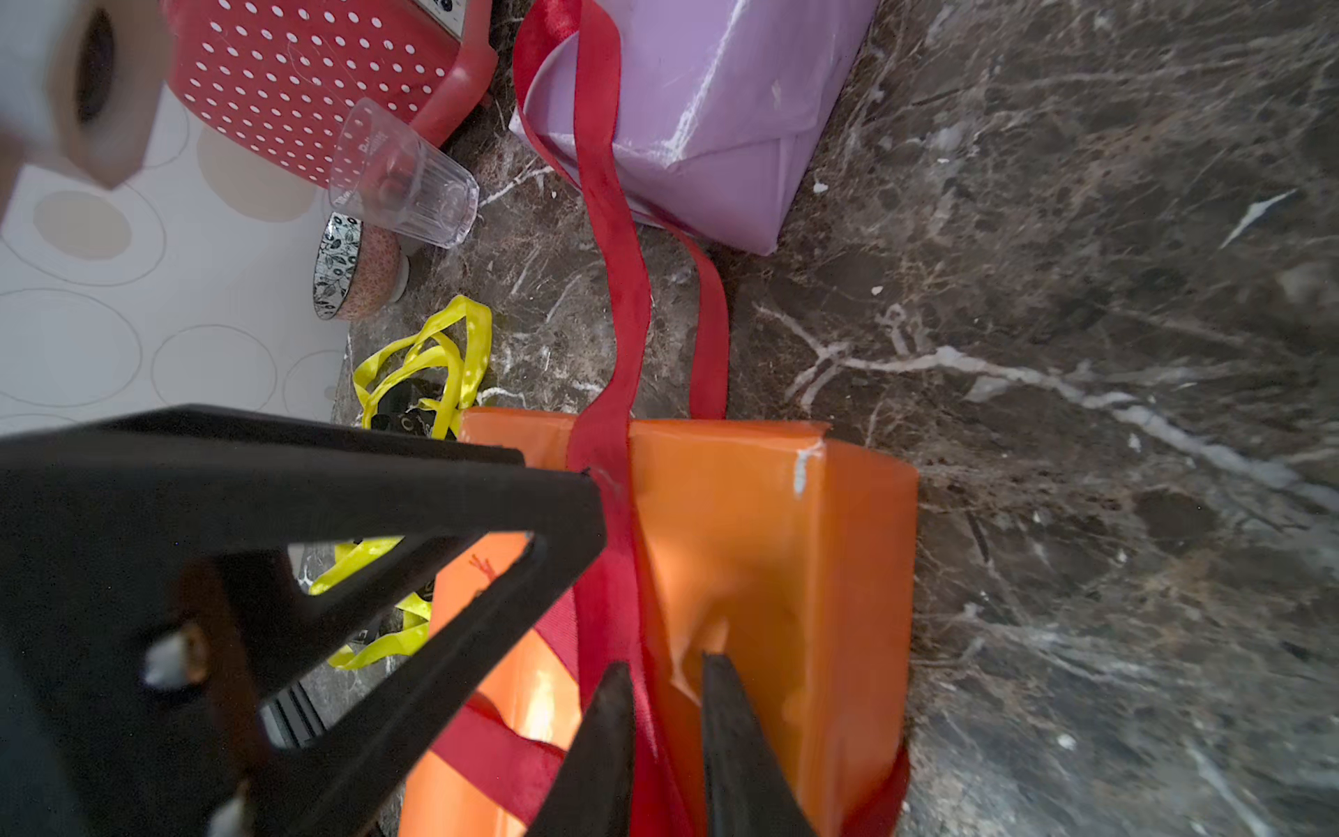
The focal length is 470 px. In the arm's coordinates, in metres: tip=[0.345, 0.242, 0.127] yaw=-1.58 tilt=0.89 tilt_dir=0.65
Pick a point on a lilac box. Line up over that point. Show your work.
Lilac box: at (710, 109)
Going straight down, the gripper lands at: (695, 670)
Offset right in the picture ≈ -0.014 m, after correcting for the viewing angle (in raw pixels, the point is right of the landing spot)
Offset up in the picture ≈ 0.165 m
Picture right, in the arm's axes = (cos(yaw), sin(yaw)) = (cos(-1.58), sin(-1.58)) = (-0.009, -1.000)
Picture up, in the arm's axes = (-sin(yaw), cos(yaw)) = (1.000, -0.009)
Move = offset right * picture right + offset up * picture up = -0.014 * (-0.009, -1.000) + 0.165 * (1.000, -0.009) = (0.165, 0.013) m
New position = tip + move = (0.345, 0.242) + (0.165, 0.013) = (0.510, 0.255) m
Distance to move = sqrt(0.165^2 + 0.013^2) = 0.166 m
Lined up already (within 0.02 m)? 0.166 >= 0.02, so no
